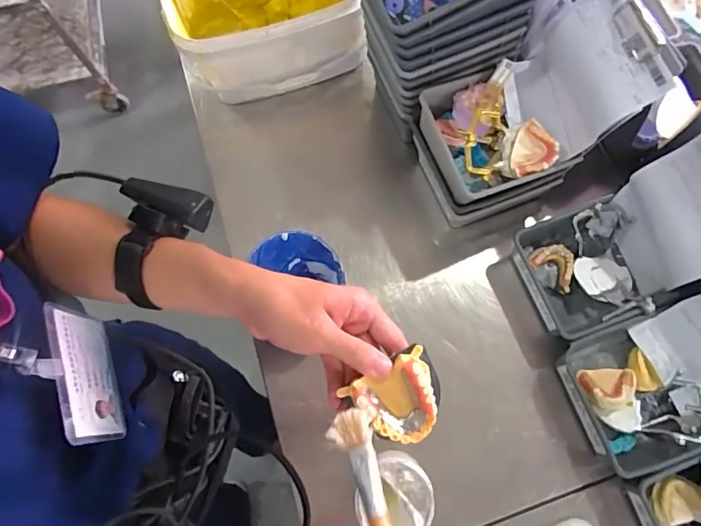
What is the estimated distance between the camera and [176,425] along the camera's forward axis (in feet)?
1.637

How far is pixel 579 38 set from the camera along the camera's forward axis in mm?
513

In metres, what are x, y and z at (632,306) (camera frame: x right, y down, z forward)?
(0.360, 0.055, 0.567)

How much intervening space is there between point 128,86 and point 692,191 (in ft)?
5.915

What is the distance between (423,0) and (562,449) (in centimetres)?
57.0

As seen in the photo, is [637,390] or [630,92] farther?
[637,390]

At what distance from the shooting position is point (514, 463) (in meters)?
0.573

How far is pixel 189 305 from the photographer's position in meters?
0.392

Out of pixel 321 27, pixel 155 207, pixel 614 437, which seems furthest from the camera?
pixel 321 27

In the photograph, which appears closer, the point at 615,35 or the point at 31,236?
the point at 31,236

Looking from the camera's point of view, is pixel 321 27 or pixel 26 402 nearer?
pixel 26 402

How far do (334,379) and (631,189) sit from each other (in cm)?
46.8

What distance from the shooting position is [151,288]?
0.390m

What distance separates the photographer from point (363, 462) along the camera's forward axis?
274 millimetres

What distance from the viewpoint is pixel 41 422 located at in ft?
1.067

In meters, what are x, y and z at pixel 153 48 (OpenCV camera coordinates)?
(-0.849, -0.932, 2.069)

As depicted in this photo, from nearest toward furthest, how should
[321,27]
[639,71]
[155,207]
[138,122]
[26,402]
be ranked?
[26,402] < [155,207] < [639,71] < [321,27] < [138,122]

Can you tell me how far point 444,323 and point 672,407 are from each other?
0.312 meters

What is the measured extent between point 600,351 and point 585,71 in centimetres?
36.0

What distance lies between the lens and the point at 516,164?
563 millimetres

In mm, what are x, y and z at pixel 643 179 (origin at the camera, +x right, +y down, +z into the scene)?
(367, -104, 555)

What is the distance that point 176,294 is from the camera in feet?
1.271

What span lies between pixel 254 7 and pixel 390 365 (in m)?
0.688
